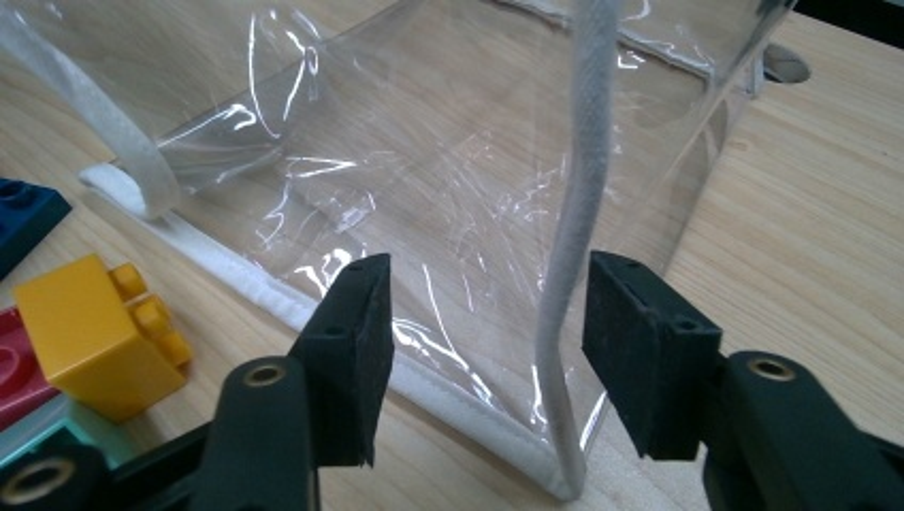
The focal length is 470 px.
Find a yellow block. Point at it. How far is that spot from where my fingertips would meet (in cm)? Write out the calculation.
Where the fingertips would meet: pixel (488, 282), depth ≈ 11.2 cm
Yellow block: pixel (111, 350), depth ≈ 10.8 cm
Ahead = object depth - fingertip depth = 10.8 - 11.2 = -0.4 cm
Right of the fingertips ≈ -8.9 cm
Down from the fingertips ≈ 1.6 cm
Total distance = √(ahead² + right² + down²) = √((-0.4)² + (-8.9)² + 1.6²) = 9.1 cm
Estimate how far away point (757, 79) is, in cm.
26.2
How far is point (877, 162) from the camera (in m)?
0.225
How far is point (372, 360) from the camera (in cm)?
7.8
